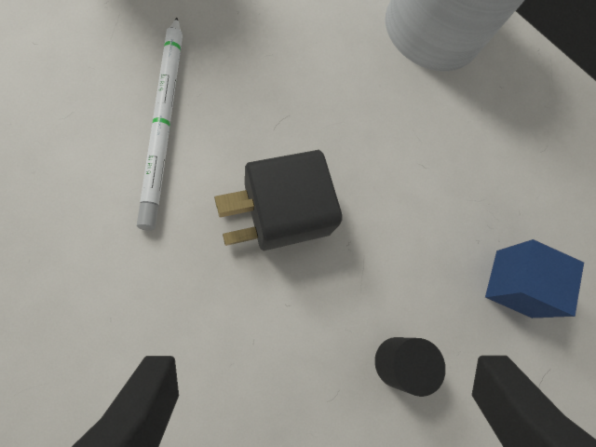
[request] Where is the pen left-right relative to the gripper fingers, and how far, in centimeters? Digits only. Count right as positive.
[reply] -8.6
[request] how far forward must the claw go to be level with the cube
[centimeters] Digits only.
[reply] 8.9
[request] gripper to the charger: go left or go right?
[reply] left
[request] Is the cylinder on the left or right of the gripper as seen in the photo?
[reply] right
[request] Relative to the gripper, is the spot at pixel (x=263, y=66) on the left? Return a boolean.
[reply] true
